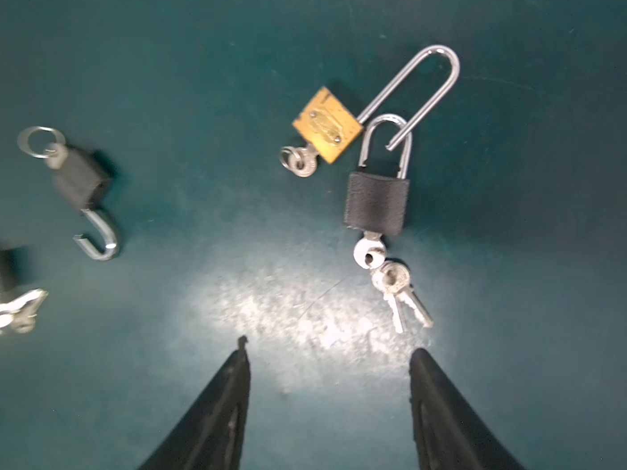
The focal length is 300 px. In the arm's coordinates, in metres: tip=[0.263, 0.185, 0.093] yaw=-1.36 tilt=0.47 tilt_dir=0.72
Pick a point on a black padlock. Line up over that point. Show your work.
Black padlock: pixel (377, 203)
Where the gripper would land: (360, 280)
Gap right in the image ≈ 0.009 m
Gap up in the image ≈ 0.043 m
Image right, in the arm's axes = (cos(yaw), sin(yaw)) = (cos(-1.36), sin(-1.36)) = (0.209, -0.978)
Image up, in the arm's axes = (-sin(yaw), cos(yaw)) = (0.978, 0.209)
Move = gap right × image right + gap up × image up = 0.009 × (0.209, -0.978) + 0.043 × (0.978, 0.209) = (0.044, 0.000) m
Goal = tip + move = (0.263, 0.185) + (0.044, 0.000) = (0.307, 0.185) m
Distance to move = √(0.044² + 0.000²) = 0.044 m
Lined up before the move (within 0.02 m)? 0.044 ≥ 0.02, so no
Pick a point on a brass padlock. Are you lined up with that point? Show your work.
Brass padlock: pixel (326, 125)
Where the gripper would land: (360, 280)
Gap right in the image ≈ -0.017 m
Gap up in the image ≈ 0.081 m
Image right, in the arm's axes = (cos(yaw), sin(yaw)) = (cos(-1.36), sin(-1.36)) = (0.209, -0.978)
Image up, in the arm's axes = (-sin(yaw), cos(yaw)) = (0.978, 0.209)
Move = gap right × image right + gap up × image up = -0.017 × (0.209, -0.978) + 0.081 × (0.978, 0.209) = (0.076, 0.034) m
Goal = tip + move = (0.263, 0.185) + (0.076, 0.034) = (0.339, 0.219) m
Distance to move = √(0.076² + 0.034²) = 0.083 m
Lined up (within 0.02 m)? 0.083 ≥ 0.02, so no
